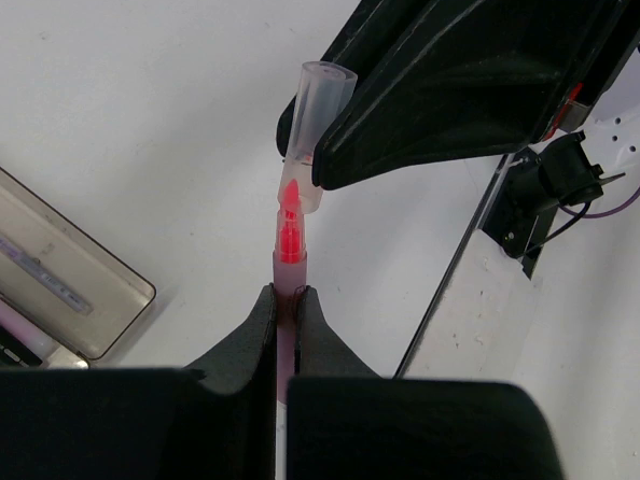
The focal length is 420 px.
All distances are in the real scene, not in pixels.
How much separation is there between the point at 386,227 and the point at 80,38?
0.430 metres

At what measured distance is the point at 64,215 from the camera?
41.2 cm

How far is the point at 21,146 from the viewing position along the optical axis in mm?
416

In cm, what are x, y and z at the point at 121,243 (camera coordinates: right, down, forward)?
(-20.3, 0.4, 42.3)

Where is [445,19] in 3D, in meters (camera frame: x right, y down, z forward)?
(0.030, -0.052, 0.101)

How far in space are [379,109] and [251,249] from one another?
1.259ft

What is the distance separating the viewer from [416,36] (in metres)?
0.102

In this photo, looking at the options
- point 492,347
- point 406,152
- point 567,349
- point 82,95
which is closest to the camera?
point 406,152

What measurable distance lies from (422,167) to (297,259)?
20.43 inches

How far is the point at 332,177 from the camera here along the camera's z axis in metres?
0.108

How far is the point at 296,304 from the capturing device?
0.130 metres

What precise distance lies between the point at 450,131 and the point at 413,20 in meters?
0.039

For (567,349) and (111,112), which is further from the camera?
(567,349)

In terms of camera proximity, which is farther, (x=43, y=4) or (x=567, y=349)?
(x=567, y=349)

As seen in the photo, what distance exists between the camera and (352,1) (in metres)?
0.671

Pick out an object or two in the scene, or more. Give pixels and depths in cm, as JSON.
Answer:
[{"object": "pen", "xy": [290, 266], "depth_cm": 12.9}]

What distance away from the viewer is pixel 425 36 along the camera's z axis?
10.1 cm

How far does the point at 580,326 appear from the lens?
0.640m
